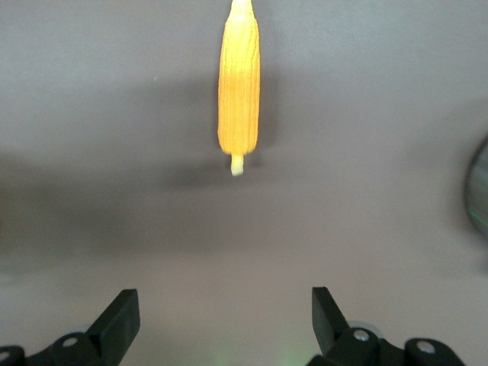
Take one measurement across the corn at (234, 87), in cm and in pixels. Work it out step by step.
Physical span ≈ 4.6 cm
Edge pixels: (219, 87), (259, 88)
Apparent span = √((259 − 219)² + (88 − 87)²) = 40 px
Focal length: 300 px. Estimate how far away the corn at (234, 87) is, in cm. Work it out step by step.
Depth = focal length × physical span / apparent span = 300 × 4.6 / 40 = 34.5 cm
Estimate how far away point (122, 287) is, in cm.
52.0
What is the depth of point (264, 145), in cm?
39.4
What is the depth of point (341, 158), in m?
0.390
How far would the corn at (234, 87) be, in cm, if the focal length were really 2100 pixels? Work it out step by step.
Depth = focal length × physical span / apparent span = 2100 × 4.6 / 40 = 241.5 cm
